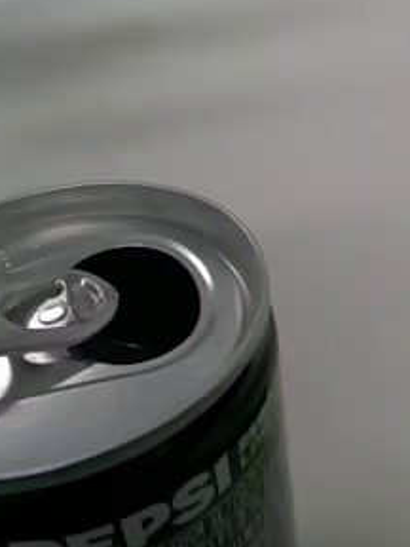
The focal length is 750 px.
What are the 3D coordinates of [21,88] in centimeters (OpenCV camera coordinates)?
(-10.5, -10.6, 42.3)

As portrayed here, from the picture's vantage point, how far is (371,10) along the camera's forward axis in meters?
0.458

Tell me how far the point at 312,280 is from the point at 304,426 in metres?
0.063

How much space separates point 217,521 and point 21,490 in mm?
23

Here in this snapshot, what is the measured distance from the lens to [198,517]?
0.080m

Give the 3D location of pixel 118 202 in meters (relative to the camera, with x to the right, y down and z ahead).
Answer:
(-0.012, -0.010, 0.103)

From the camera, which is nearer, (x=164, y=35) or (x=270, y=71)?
(x=270, y=71)

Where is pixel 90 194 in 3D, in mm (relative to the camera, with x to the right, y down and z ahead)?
(-16, -11, 105)

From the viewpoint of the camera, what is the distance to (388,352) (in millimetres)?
219

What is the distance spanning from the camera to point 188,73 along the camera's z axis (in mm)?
412

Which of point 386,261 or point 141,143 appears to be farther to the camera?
point 141,143

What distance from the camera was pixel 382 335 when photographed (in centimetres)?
22.5

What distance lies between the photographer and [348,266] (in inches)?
9.99

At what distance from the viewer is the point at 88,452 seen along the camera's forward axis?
0.231 ft

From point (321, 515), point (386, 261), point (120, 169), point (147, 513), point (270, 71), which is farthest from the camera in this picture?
point (270, 71)

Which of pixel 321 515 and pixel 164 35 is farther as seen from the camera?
pixel 164 35

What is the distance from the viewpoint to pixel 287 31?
448 mm

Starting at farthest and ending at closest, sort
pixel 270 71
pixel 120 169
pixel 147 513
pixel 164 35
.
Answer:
1. pixel 164 35
2. pixel 270 71
3. pixel 120 169
4. pixel 147 513

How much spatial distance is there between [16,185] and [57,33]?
0.685 feet

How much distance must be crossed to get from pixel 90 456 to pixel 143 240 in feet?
0.112

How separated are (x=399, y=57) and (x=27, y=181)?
208 millimetres

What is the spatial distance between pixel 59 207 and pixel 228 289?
0.031m

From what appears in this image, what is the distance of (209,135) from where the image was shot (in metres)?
0.347
